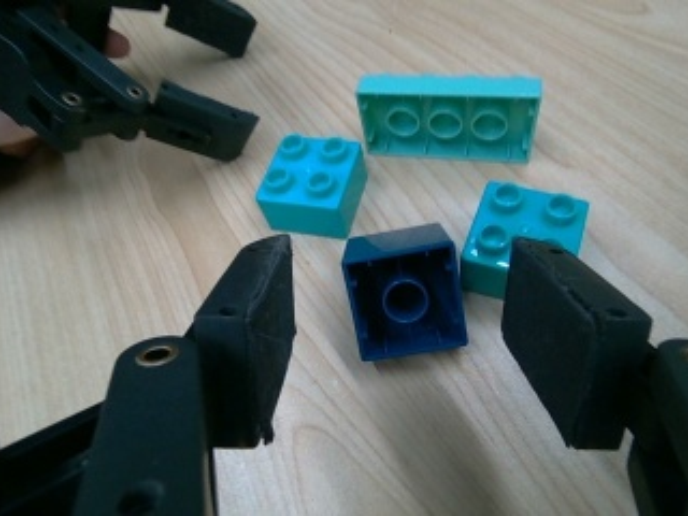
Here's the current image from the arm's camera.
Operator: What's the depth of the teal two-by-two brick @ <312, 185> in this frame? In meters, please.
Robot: Roughly 0.163 meters.
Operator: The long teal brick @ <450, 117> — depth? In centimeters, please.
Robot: About 17.3 centimeters.
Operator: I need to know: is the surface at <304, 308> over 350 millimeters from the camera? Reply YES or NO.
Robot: NO.
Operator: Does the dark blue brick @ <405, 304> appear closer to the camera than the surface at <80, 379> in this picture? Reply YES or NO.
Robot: YES.
